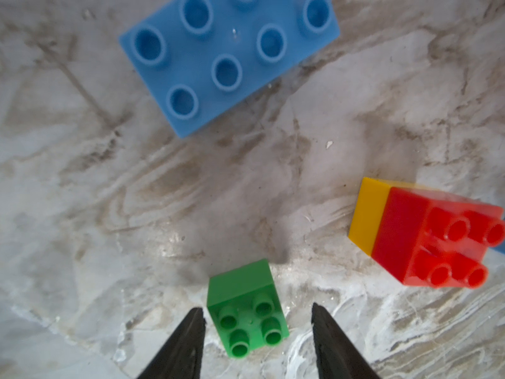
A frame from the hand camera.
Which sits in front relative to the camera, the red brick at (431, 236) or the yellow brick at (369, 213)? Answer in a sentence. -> From the camera's viewpoint, the closer of the red brick at (431, 236) and the yellow brick at (369, 213) is the red brick.
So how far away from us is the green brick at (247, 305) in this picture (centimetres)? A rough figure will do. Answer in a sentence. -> Looking through the camera, the green brick at (247, 305) is about 10 centimetres away.
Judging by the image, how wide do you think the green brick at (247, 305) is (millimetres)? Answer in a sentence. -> The real width of the green brick at (247, 305) is roughly 30 millimetres.
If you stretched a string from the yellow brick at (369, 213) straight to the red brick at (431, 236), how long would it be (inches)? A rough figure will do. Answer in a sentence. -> Between the yellow brick at (369, 213) and the red brick at (431, 236), the distance is 1 inch.
